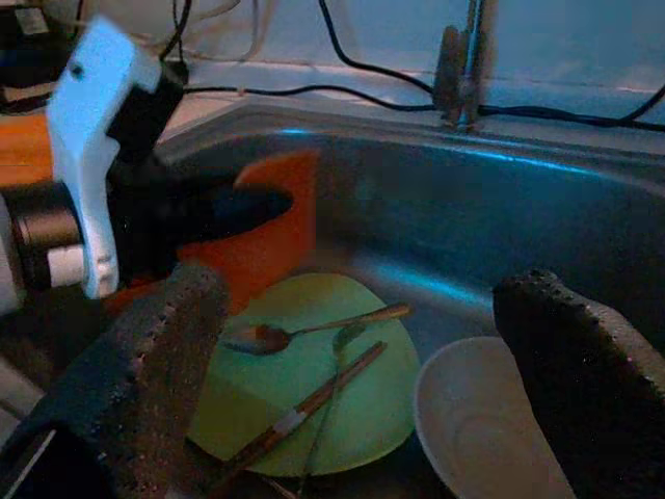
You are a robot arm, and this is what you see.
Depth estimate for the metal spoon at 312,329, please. It's 423mm away.
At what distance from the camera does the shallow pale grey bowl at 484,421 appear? 332mm from the camera.
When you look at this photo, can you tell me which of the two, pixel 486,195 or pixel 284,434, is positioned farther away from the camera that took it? Pixel 486,195, it's more distant.
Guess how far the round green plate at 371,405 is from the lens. Looks like 353mm.
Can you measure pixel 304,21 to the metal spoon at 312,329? It's about 364mm.
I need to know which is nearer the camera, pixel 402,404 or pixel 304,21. Pixel 402,404.
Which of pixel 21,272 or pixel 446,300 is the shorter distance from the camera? Going with pixel 21,272.
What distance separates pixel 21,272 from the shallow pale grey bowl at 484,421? About 324mm.
